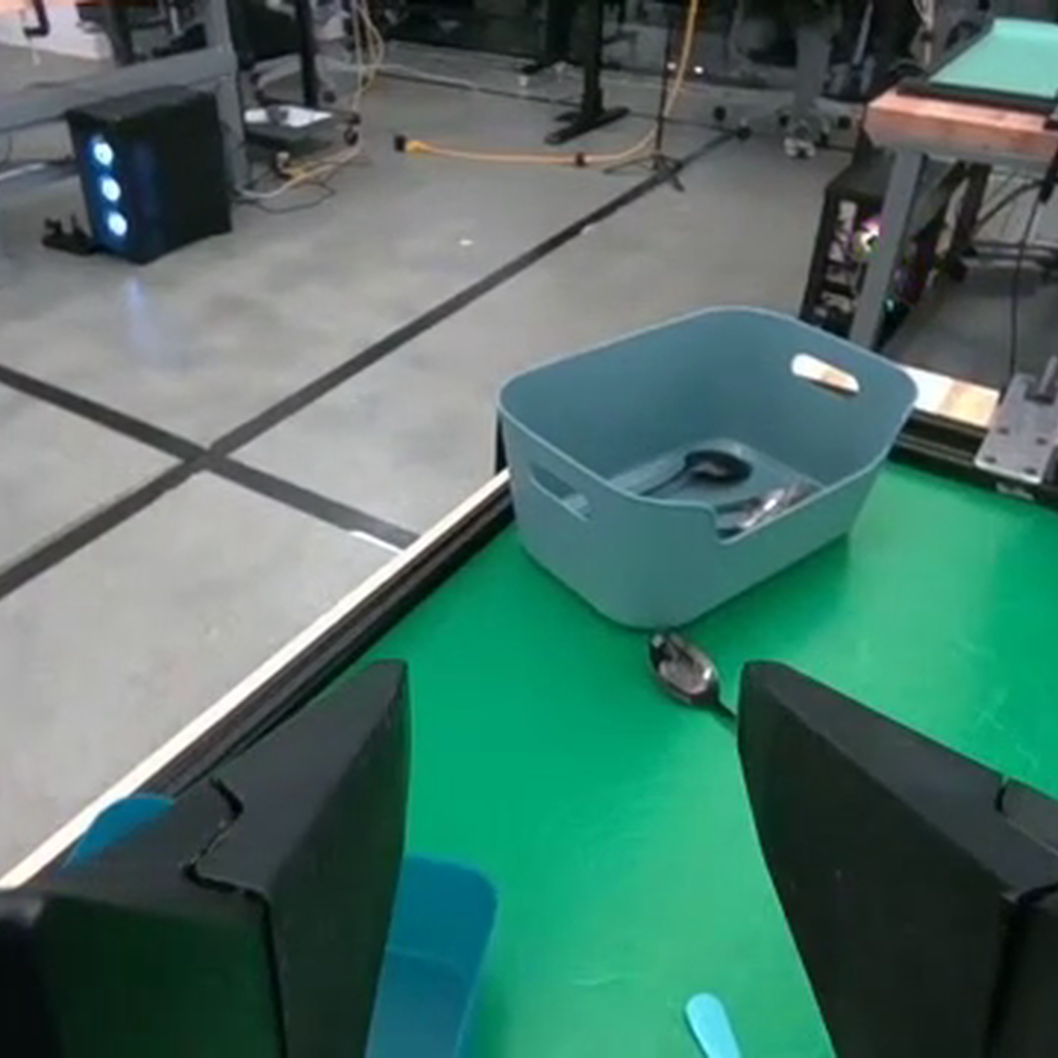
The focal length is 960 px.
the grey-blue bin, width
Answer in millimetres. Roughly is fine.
292 millimetres.
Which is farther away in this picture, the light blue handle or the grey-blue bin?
The grey-blue bin.
